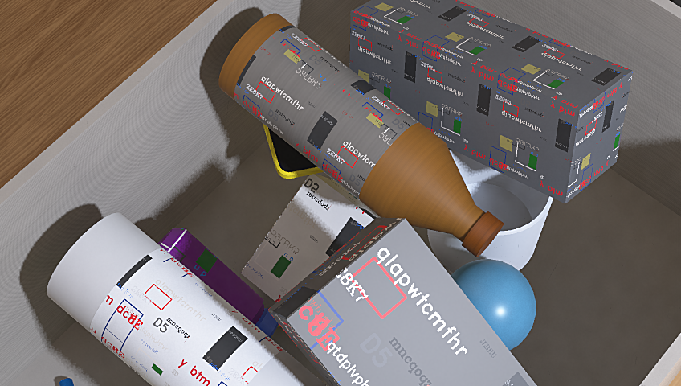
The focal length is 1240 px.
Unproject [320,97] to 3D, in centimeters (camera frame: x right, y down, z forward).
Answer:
(-1.3, -6.5, 85.1)

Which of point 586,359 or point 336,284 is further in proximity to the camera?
point 586,359

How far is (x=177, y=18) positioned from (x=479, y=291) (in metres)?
1.318

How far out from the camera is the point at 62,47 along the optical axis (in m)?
2.027

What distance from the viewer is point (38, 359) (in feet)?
3.219

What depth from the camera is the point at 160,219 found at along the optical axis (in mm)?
1008

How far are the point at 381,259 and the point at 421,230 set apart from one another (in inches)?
11.08

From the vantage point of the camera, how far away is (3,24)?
80.60 inches

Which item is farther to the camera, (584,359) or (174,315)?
(584,359)

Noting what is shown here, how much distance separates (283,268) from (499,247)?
0.561 ft

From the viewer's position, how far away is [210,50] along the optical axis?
90.3 centimetres

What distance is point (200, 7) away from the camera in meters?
2.071

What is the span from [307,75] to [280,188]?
220mm

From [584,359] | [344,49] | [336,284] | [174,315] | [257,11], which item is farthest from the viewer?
[344,49]

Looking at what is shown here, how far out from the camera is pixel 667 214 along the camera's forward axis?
105.4 cm

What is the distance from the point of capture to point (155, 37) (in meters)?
2.039

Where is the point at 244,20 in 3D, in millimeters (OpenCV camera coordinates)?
(-71, -127, 918)
